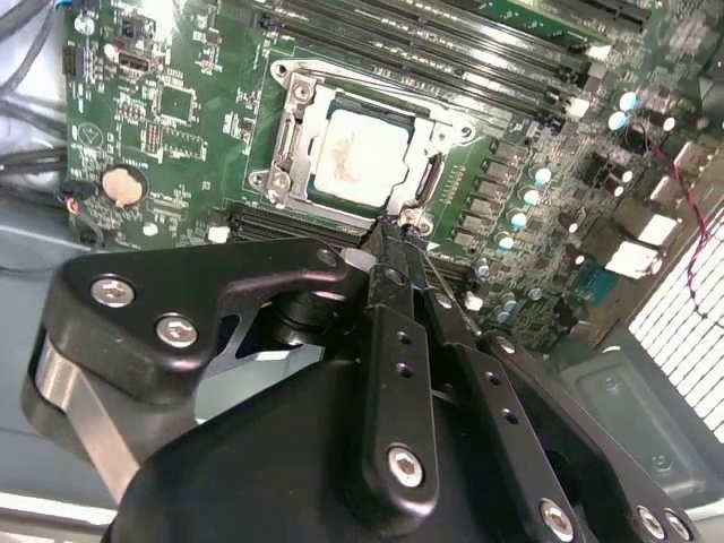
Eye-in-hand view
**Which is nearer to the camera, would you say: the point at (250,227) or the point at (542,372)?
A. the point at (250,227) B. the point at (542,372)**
B

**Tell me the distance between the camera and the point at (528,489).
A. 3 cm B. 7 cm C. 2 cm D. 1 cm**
B

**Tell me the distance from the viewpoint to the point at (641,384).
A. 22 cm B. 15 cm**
A

